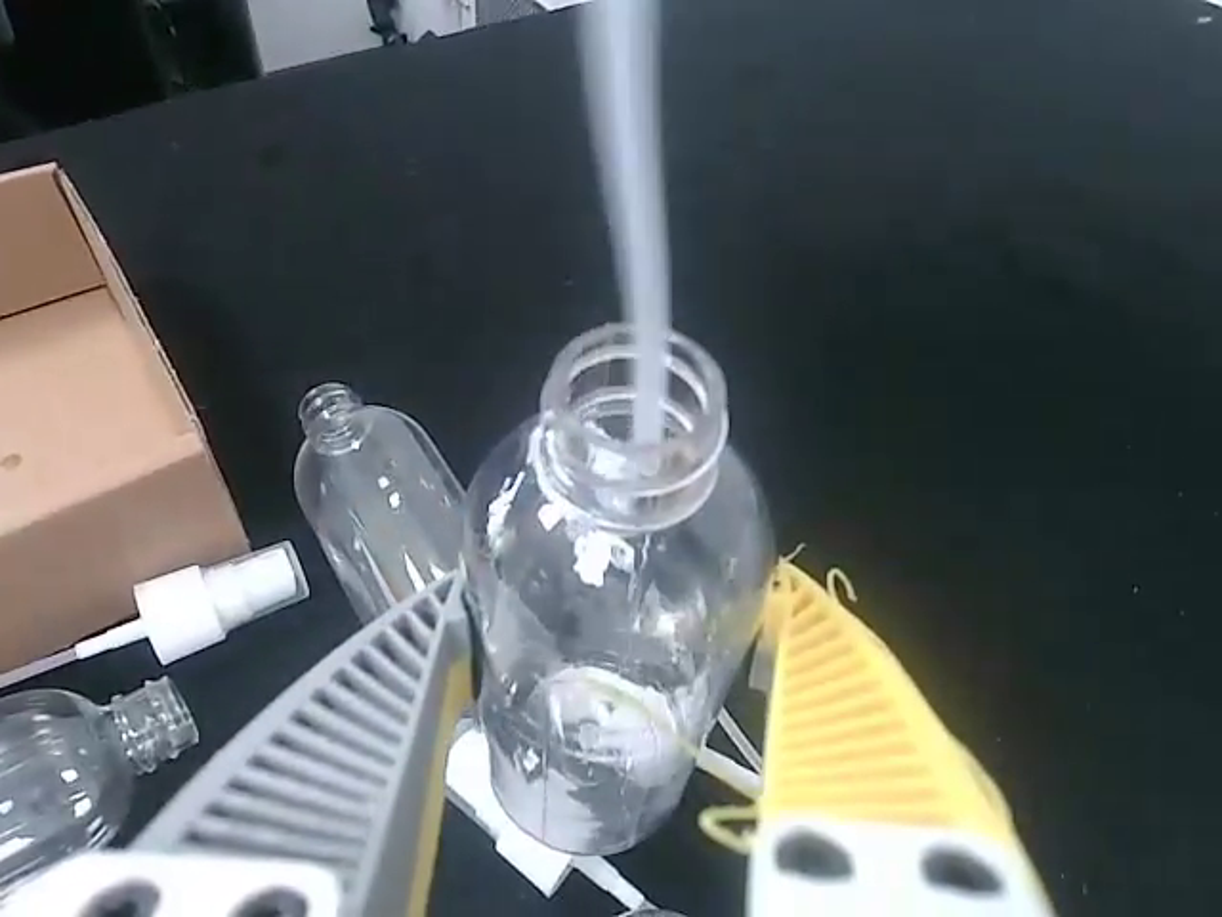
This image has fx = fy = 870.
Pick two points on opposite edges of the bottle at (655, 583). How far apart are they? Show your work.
Physical size ≈ 3.9 cm
Endpoints: (469, 606), (770, 570)
Size in pixels = √((770 - 469)² + (606 - 570)²) = 303 px
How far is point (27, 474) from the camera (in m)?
0.278
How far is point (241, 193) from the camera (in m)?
0.395
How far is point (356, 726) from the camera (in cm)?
9.4
